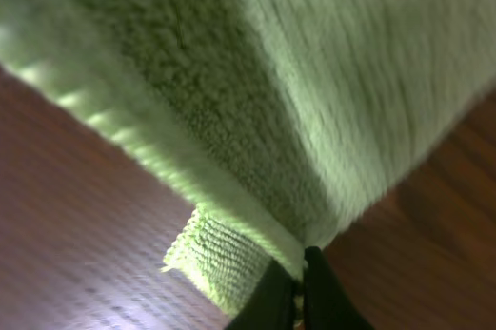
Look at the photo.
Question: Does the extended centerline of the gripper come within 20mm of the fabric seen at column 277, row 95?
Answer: No.

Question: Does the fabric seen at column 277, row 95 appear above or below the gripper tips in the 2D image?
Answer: Above.

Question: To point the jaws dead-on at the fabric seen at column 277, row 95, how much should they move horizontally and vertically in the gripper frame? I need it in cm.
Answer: left: 1 / up: 5

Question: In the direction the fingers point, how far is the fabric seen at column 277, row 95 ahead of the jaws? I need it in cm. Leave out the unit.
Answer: 4

